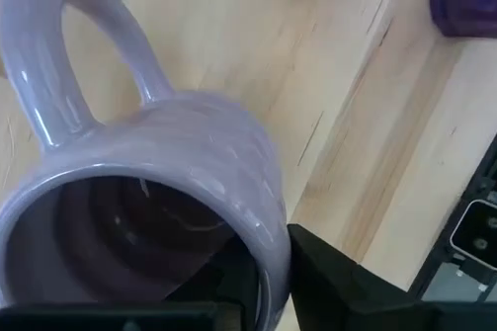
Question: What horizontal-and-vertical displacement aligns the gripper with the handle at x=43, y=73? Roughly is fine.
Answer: left 6 centimetres, up 5 centimetres

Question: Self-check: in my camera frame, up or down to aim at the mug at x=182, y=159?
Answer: up

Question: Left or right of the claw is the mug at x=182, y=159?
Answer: left

